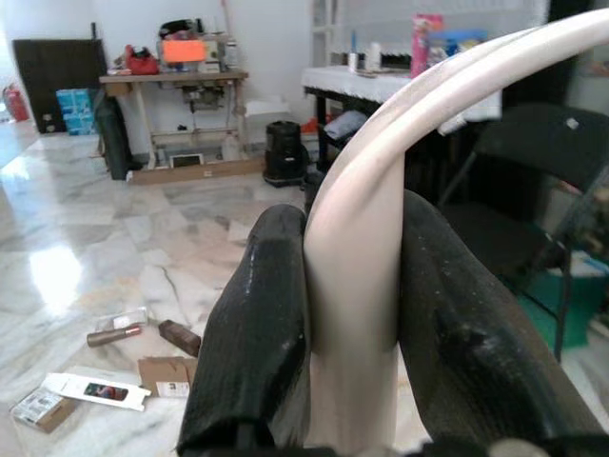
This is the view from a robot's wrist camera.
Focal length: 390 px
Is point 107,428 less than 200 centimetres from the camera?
Yes.
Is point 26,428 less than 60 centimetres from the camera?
No.
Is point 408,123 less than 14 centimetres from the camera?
Yes.
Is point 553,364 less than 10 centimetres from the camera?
Yes.
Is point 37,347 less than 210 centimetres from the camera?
Yes.
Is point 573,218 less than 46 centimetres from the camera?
No.
